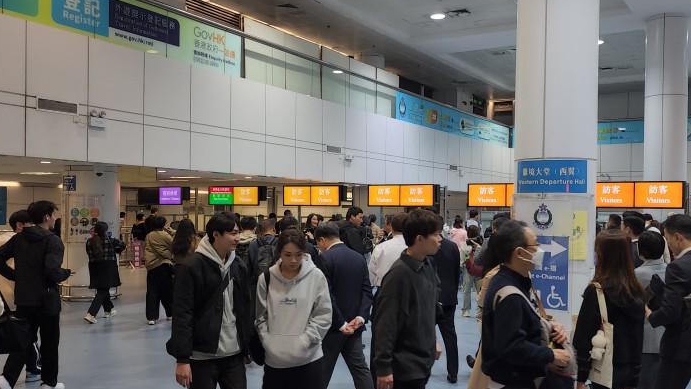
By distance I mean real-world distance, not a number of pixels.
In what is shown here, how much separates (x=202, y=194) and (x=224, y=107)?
7901 mm

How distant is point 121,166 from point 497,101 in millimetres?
17956

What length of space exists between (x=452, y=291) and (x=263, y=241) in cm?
242

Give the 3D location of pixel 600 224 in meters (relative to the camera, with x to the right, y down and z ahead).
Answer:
(5.77, 0.68, 14.04)

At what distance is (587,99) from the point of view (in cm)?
700

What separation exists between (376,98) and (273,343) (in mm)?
14463

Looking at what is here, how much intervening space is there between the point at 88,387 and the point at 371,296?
318cm

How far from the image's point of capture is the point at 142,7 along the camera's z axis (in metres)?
11.4

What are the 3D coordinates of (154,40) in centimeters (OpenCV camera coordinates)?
(-344, -277, 1163)

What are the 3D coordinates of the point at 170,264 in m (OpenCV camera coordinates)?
(-2.44, 0.98, 8.89)

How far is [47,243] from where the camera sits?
5.92m

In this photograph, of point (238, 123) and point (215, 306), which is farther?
point (238, 123)

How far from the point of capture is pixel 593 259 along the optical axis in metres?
6.99

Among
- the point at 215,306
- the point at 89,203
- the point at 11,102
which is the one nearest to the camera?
the point at 215,306

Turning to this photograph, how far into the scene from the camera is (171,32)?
470 inches

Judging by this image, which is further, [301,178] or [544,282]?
[301,178]

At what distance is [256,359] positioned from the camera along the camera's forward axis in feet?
12.5

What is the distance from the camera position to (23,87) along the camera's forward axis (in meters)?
9.57

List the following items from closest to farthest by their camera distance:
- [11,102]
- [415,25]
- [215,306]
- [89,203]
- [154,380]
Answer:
[215,306] < [154,380] < [11,102] < [89,203] < [415,25]

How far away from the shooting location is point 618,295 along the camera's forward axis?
357cm

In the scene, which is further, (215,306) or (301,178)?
(301,178)

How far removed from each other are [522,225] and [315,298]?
4.64ft

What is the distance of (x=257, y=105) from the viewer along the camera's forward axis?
13700 mm
